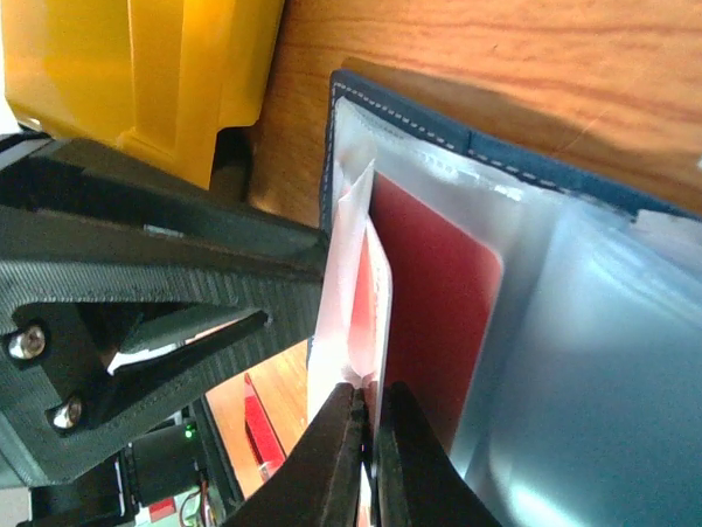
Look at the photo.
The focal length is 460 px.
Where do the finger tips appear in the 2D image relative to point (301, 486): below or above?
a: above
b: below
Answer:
a: above
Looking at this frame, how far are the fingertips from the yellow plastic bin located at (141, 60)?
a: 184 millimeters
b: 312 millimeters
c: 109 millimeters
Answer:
c: 109 millimeters
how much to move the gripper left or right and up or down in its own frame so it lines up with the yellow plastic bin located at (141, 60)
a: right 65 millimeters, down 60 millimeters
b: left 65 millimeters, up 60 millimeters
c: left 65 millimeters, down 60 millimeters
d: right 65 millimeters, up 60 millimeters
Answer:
b: left 65 millimeters, up 60 millimeters
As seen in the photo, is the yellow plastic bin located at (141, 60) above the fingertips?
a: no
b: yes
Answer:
b: yes
